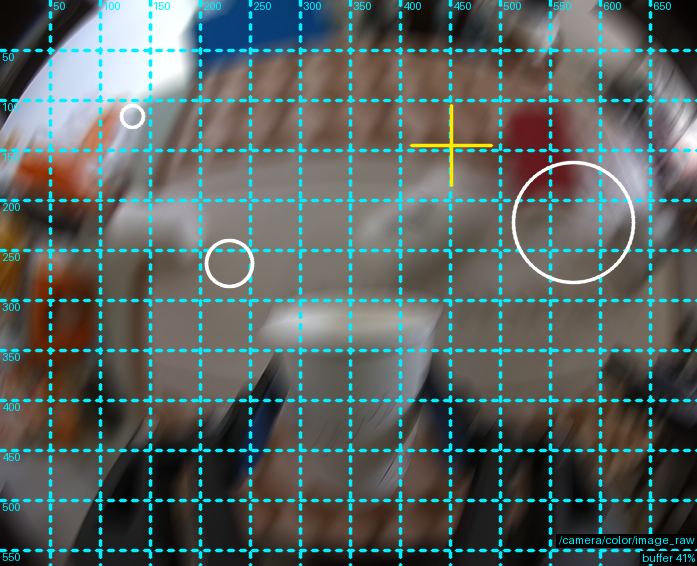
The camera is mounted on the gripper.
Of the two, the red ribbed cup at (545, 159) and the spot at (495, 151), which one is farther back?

the spot at (495, 151)

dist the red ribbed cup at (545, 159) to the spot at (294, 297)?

approx. 0.279 m

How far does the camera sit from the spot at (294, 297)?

approx. 0.242 m

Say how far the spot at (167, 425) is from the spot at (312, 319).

approx. 0.265 m

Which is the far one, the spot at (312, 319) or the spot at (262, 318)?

the spot at (262, 318)

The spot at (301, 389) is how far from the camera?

approx. 0.086 m

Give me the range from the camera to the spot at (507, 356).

approx. 0.225 m

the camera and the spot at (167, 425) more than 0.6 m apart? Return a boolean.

false

